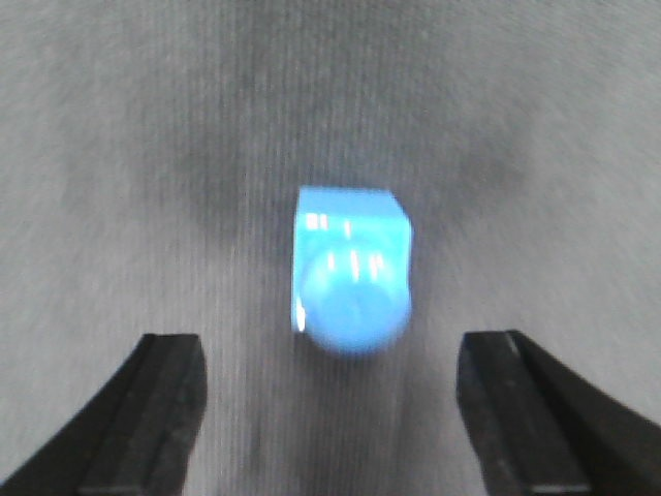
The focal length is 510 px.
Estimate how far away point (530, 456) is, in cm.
7.3
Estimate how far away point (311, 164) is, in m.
0.164
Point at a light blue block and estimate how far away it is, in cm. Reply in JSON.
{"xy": [352, 233], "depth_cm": 13.5}
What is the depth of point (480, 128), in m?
0.160
